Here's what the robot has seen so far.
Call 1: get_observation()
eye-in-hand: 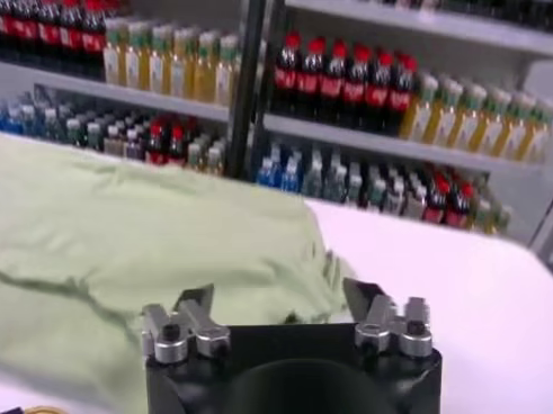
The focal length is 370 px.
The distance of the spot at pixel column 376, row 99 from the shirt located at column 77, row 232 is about 99.8 cm.
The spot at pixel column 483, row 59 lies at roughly 137.0 cm from the camera.
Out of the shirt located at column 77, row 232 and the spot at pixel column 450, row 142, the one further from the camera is the spot at pixel column 450, row 142.
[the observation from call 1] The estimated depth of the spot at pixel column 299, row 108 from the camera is 119.6 cm.
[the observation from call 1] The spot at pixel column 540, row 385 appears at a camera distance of 29.8 cm.
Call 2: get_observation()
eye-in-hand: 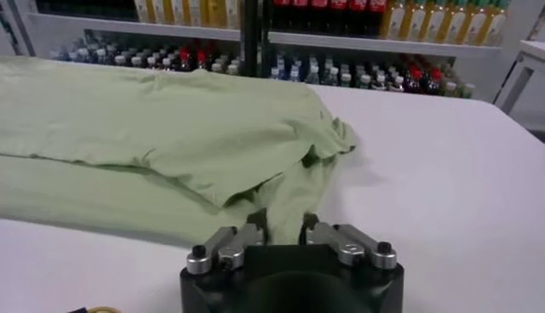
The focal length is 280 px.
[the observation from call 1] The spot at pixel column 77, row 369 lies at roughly 23.2 cm from the camera.
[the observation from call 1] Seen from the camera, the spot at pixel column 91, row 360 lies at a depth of 24.0 cm.
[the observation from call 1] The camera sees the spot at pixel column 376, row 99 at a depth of 114.9 cm.
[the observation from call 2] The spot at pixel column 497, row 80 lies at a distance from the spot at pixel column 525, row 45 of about 15.0 cm.
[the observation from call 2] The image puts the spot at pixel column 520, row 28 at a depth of 95.0 cm.
